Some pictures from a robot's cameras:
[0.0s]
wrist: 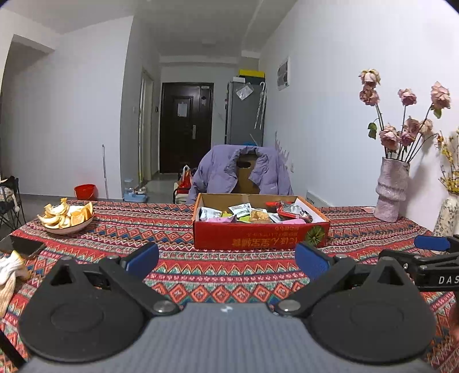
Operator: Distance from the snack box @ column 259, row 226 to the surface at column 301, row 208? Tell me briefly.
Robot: Estimated: 0.19 m.
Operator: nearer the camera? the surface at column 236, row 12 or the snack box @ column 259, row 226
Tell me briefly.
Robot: Going with the snack box @ column 259, row 226.
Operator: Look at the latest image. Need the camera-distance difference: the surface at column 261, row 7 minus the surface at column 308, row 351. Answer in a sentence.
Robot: It's 1.82 m deeper.
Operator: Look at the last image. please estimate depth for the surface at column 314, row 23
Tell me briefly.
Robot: 1.31 m from the camera.
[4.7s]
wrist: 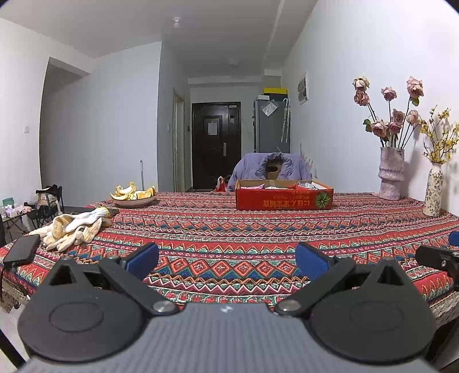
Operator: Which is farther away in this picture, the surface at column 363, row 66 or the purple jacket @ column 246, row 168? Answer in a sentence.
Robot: The more distant is the purple jacket @ column 246, row 168.
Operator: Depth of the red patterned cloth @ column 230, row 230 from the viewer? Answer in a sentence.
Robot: It's 0.51 m away.
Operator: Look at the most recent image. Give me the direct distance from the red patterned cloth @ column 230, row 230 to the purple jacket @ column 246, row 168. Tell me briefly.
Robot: Best guess: 1.11 m.
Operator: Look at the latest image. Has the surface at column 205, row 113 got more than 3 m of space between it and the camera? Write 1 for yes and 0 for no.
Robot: 1
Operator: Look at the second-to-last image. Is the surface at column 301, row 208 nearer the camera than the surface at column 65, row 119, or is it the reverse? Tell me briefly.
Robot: The surface at column 301, row 208.
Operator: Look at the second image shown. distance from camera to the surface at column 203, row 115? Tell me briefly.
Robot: Depth: 4.92 m.
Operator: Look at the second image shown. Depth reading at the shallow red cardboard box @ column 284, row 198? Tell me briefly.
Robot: 0.66 m.
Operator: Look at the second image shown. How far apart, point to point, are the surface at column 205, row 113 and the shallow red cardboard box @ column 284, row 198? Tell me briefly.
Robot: Around 4.70 m, point to point.
